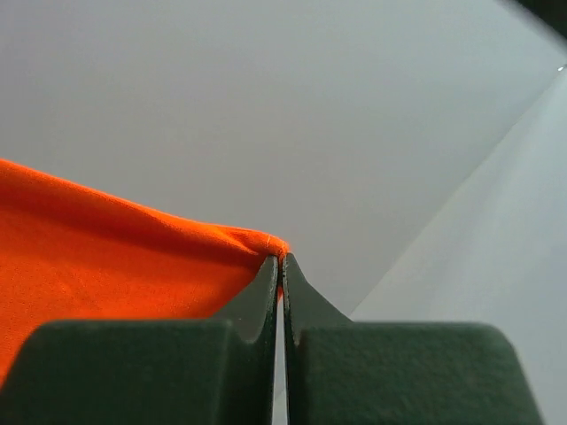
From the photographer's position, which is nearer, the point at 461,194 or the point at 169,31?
the point at 169,31

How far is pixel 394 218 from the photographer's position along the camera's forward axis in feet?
2.10

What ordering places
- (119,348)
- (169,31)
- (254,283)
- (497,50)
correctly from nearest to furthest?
(119,348), (254,283), (169,31), (497,50)

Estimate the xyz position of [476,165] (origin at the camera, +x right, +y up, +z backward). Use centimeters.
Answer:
(35.7, 9.5, -64.1)

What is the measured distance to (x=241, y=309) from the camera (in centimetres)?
8.7

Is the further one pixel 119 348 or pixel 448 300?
pixel 448 300

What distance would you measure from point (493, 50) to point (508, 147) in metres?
0.18

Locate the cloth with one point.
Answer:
[115,257]

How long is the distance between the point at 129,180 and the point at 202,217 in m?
0.14

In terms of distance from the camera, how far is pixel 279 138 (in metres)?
0.60

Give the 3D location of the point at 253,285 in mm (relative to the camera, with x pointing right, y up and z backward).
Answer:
(-9, -21, -106)

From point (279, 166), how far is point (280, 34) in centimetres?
21.2

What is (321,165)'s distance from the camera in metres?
0.61

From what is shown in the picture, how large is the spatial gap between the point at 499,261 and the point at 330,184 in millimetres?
327

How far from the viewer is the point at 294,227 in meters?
0.65

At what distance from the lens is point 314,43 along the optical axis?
1.842 feet

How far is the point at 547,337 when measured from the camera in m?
0.57

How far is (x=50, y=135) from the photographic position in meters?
0.60
